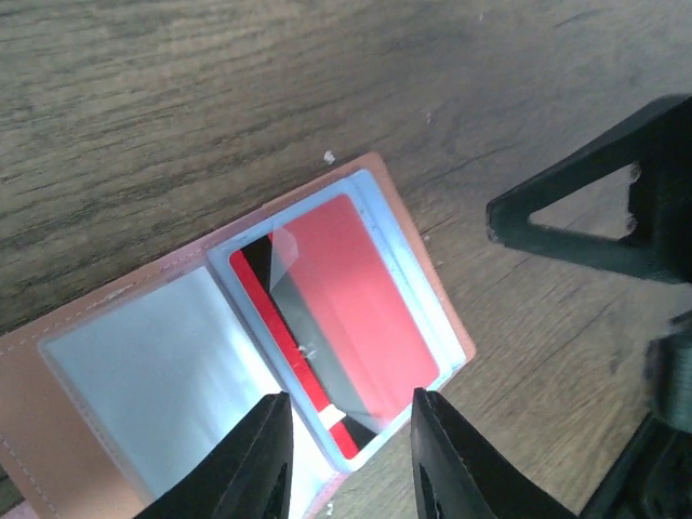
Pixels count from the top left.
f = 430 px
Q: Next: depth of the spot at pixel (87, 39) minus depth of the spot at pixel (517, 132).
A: -10.2 centimetres
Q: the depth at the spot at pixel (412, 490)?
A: 17.8 centimetres
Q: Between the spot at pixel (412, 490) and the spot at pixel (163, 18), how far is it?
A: 20.8 centimetres
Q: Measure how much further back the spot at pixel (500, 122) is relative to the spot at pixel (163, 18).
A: 8.3 centimetres
